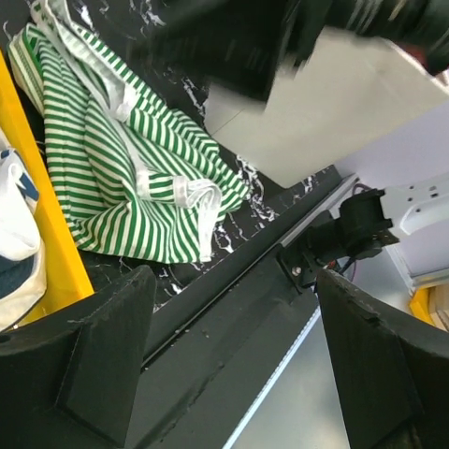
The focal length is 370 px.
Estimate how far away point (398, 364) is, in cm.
7.7
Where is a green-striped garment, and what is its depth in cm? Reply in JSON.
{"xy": [144, 186], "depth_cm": 33.4}
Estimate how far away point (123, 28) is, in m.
0.50
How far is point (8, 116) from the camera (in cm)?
29.3
